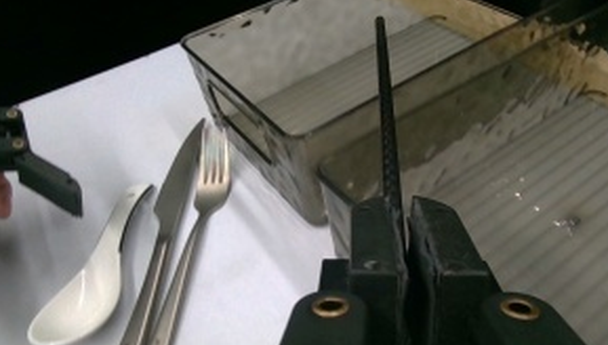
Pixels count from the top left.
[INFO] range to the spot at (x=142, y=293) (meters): 0.279
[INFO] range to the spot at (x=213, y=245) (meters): 0.300
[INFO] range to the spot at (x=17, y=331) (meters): 0.280
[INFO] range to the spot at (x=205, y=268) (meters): 0.288
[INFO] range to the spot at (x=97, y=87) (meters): 0.466
